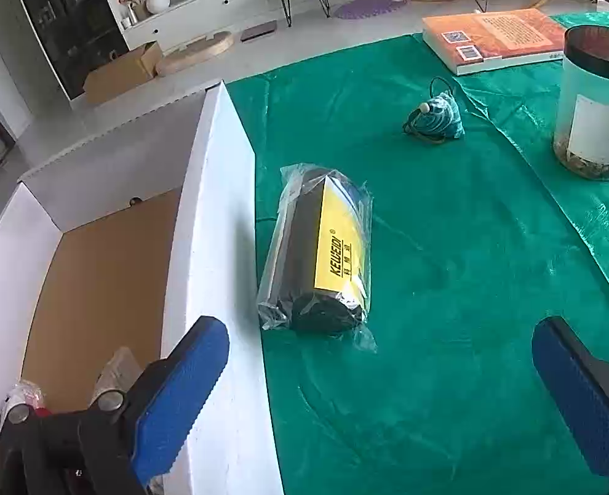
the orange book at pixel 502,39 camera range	40 centimeters.
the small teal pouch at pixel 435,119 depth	32 centimeters.
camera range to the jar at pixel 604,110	20 centimeters.
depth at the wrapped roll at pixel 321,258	23 centimeters.
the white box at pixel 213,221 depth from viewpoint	25 centimeters.
